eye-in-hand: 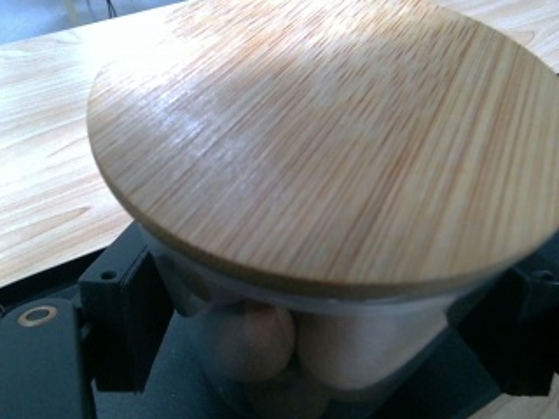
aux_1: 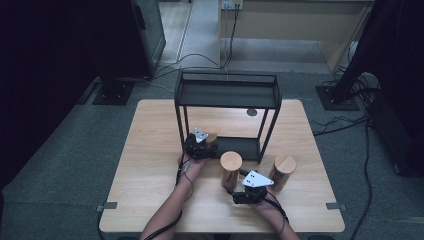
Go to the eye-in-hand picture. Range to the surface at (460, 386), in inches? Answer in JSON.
{"estimate_in": 5}

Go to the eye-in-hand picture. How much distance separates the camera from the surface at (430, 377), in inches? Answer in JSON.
{"estimate_in": 5}

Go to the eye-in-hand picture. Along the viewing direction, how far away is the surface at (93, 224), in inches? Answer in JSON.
{"estimate_in": 7}

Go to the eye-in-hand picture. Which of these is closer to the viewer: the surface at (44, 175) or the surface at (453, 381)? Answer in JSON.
{"estimate": "surface at (453, 381)"}

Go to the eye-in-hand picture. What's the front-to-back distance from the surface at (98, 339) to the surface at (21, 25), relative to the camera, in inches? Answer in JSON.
{"estimate_in": 48}

